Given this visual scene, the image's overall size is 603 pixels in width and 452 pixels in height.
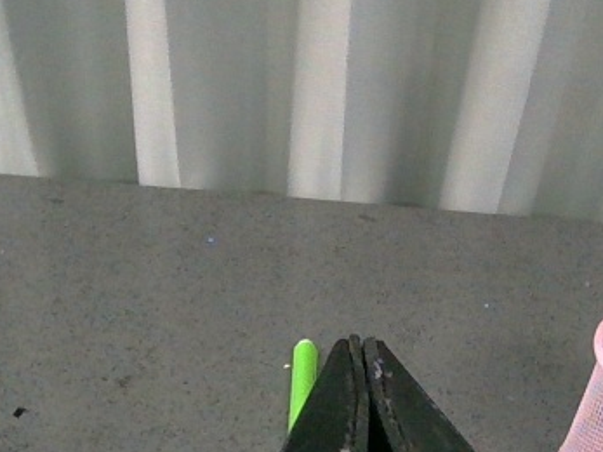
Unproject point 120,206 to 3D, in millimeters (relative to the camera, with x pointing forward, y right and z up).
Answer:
(628, -165, 18)

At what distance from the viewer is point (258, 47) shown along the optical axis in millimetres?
622

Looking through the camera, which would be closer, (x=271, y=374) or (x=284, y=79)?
(x=271, y=374)

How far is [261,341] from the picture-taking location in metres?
0.484

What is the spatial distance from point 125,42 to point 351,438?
0.595 m

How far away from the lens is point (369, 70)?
1.923 feet

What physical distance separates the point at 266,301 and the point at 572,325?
0.230 metres

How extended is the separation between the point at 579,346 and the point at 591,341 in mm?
14

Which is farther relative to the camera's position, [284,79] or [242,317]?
[284,79]

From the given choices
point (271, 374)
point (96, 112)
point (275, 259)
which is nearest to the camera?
point (271, 374)

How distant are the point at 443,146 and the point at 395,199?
0.230 feet

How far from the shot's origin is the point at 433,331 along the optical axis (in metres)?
0.506

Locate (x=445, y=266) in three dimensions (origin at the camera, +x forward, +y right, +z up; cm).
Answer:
(57.6, 11.9, -3.4)

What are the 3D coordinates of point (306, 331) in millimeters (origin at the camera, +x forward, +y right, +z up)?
(496, 3, -75)

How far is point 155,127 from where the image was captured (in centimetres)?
62.3

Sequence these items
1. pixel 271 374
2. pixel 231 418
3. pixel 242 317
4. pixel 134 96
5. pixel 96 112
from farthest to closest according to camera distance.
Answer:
pixel 96 112
pixel 134 96
pixel 242 317
pixel 271 374
pixel 231 418

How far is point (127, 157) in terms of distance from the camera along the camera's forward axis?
68.6 cm

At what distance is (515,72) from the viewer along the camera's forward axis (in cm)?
57.2

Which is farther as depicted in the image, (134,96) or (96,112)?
(96,112)

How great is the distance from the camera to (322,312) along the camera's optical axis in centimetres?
51.6

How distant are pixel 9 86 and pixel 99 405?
1.077ft

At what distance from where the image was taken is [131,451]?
397mm
